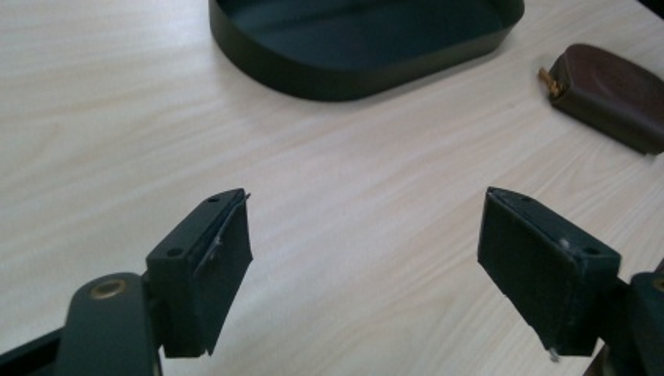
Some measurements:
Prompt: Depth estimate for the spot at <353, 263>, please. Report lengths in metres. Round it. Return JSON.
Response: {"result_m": 0.18}

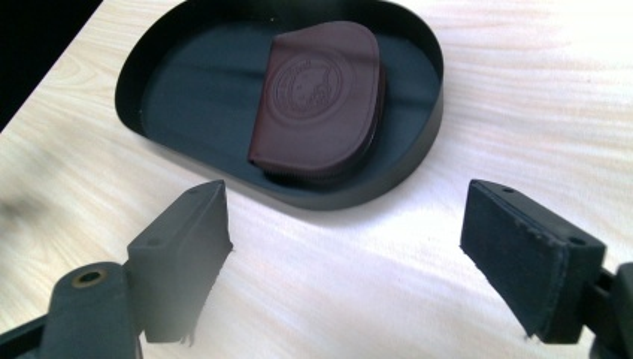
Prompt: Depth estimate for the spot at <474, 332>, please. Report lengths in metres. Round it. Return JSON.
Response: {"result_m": 0.16}

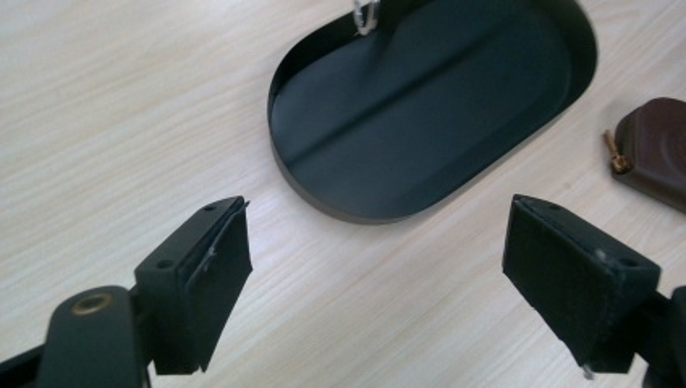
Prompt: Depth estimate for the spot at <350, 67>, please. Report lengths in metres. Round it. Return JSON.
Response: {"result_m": 0.28}

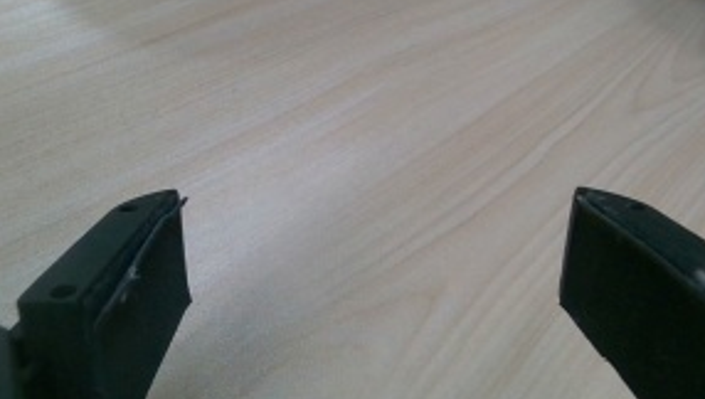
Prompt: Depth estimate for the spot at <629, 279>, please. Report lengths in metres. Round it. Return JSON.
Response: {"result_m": 0.08}

